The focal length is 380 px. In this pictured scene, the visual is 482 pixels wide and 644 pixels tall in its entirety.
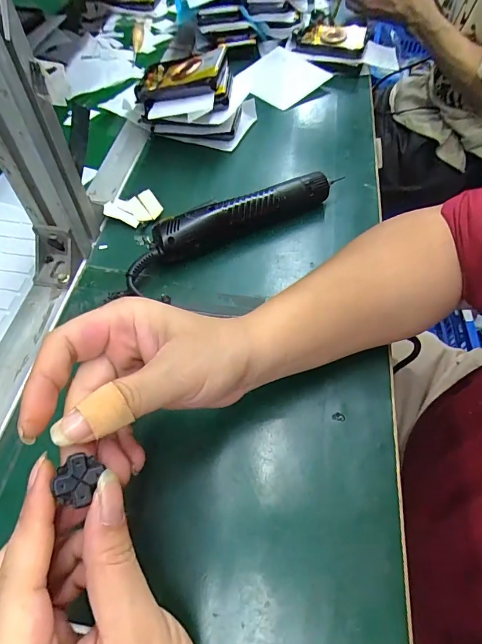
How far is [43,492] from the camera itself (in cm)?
16.7

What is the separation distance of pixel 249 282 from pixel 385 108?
2.523ft

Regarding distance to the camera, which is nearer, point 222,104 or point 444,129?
point 222,104

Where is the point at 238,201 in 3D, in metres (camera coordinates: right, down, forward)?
(-0.003, -0.120, 0.382)

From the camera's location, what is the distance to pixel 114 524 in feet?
0.565

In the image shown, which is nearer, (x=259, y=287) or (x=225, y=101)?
(x=259, y=287)

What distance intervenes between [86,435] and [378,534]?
0.207 m

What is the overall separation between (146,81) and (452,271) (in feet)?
1.386

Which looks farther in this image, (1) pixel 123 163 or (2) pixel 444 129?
(2) pixel 444 129

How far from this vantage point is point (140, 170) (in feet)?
1.553

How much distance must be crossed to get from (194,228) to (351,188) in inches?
8.17

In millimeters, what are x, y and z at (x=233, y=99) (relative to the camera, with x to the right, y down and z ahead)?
(-12, -381, 654)

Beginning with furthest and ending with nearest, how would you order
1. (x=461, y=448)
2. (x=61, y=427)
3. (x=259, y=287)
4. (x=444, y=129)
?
1. (x=444, y=129)
2. (x=259, y=287)
3. (x=461, y=448)
4. (x=61, y=427)

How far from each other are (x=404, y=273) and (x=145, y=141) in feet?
1.235

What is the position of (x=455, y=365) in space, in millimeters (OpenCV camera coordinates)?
(279, 56, 496)

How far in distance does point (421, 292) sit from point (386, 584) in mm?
204

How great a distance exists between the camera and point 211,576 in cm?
24.3

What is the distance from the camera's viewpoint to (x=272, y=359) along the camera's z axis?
0.802ft

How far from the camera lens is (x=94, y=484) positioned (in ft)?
0.574

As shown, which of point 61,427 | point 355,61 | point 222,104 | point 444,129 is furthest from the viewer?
point 444,129

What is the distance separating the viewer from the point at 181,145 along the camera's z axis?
0.490 m

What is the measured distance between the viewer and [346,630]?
0.229m

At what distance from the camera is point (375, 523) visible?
265 millimetres
